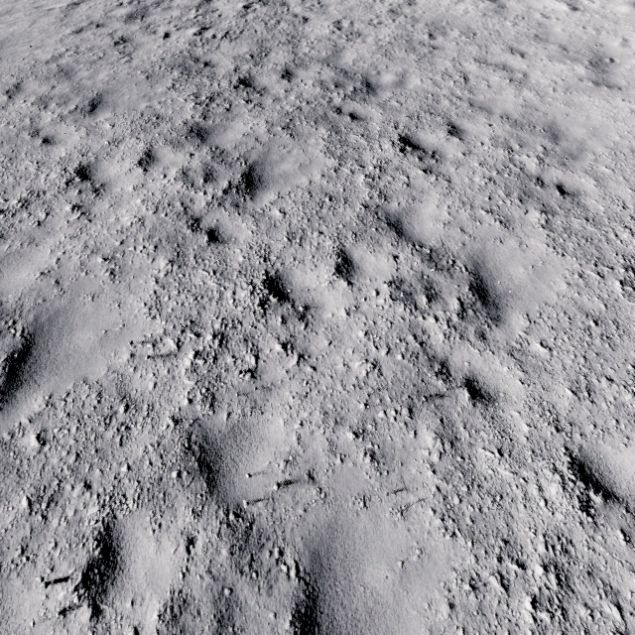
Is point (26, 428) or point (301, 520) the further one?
point (26, 428)

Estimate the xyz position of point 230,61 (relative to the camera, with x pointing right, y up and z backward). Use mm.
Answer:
(-2139, 6321, -7824)

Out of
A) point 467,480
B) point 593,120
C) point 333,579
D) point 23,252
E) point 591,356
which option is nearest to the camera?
point 333,579

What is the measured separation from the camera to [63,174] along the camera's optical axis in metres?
5.37

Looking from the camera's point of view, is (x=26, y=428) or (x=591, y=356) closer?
(x=26, y=428)

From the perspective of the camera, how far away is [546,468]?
3.34m

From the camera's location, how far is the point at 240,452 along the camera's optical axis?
10.9ft

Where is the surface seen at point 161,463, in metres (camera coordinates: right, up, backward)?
(-1.60, -1.49, -3.24)

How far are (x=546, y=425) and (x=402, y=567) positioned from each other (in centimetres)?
217

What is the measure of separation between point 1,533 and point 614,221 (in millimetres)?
8627

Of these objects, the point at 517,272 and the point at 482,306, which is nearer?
the point at 482,306

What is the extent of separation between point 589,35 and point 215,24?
401 inches

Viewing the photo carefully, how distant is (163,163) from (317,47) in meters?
5.90

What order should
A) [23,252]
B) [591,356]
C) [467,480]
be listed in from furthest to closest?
[23,252] > [591,356] > [467,480]

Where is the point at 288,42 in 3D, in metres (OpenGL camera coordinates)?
(-0.79, 7.43, -8.56)

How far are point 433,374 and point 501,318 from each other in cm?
126

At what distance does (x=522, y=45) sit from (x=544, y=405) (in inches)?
380

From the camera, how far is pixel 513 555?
301 cm

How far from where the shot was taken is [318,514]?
3.08m

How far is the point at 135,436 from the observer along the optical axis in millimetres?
3365

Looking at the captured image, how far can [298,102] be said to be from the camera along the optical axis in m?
6.79

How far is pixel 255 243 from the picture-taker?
4.72 meters

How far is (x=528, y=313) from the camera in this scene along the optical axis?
4.20m
